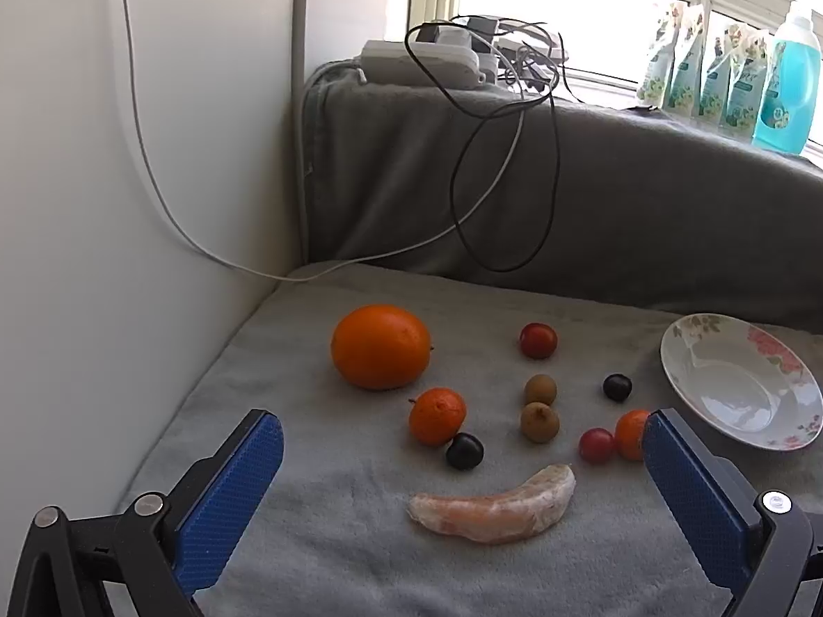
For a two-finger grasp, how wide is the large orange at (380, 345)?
0.074 m.

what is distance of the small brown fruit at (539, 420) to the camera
0.283 m.

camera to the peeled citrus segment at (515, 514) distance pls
0.215 m.

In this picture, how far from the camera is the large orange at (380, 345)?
0.298 m.

